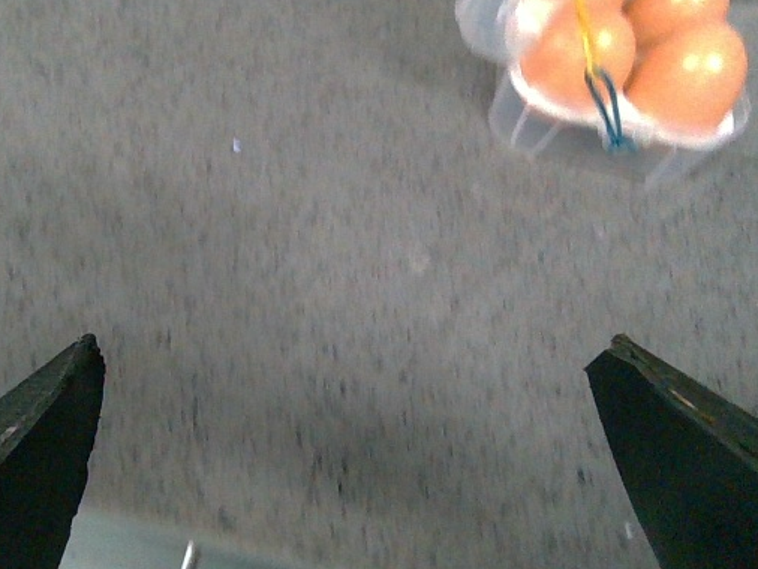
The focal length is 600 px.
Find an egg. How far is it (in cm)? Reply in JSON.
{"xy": [688, 81], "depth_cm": 23.3}
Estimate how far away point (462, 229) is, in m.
0.247
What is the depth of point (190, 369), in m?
0.207
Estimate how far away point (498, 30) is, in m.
0.237
